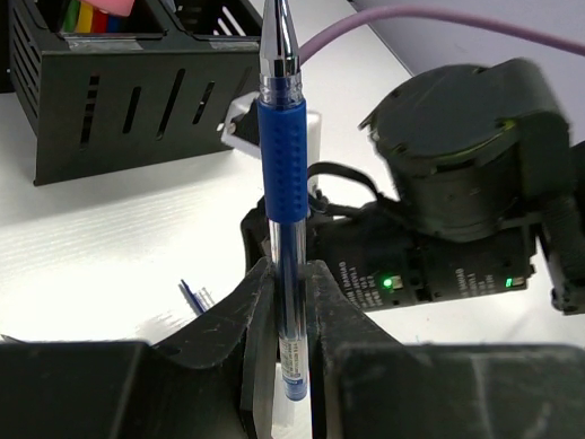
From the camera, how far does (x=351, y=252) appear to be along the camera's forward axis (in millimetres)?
226

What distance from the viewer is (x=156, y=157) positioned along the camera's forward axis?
15.65 inches

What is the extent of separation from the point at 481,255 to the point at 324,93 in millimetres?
443

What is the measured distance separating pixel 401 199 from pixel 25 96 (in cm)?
31.4

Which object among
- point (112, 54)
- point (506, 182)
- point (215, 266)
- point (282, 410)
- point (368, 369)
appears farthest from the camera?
point (215, 266)

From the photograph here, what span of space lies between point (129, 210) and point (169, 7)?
16.1 centimetres

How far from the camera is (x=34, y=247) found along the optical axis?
31.9cm

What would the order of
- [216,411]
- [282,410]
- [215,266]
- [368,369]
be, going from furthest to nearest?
1. [215,266]
2. [282,410]
3. [216,411]
4. [368,369]

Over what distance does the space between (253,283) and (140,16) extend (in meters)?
0.29

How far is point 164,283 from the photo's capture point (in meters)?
0.35

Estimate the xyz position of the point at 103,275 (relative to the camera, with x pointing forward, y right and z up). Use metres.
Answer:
(0.329, -0.139, -0.041)

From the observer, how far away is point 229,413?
2.63 inches

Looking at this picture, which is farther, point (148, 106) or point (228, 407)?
point (148, 106)

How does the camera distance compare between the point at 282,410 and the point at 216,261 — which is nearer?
the point at 282,410

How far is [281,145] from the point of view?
0.312 ft

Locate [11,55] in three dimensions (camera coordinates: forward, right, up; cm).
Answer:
(33.9, -21.2, 12.4)

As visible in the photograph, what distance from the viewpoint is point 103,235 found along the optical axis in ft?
1.14

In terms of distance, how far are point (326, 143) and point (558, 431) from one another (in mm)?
523

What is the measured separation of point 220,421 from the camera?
6.1cm

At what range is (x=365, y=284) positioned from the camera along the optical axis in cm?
22.5

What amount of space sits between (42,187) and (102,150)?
0.05 meters

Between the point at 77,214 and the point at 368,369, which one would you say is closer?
the point at 368,369

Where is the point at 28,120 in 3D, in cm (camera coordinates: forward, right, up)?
(36.7, -21.5, 8.1)
